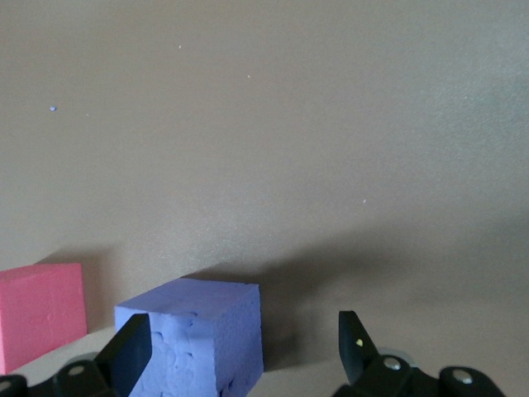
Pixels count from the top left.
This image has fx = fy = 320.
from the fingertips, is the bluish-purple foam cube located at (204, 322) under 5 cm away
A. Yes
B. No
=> A
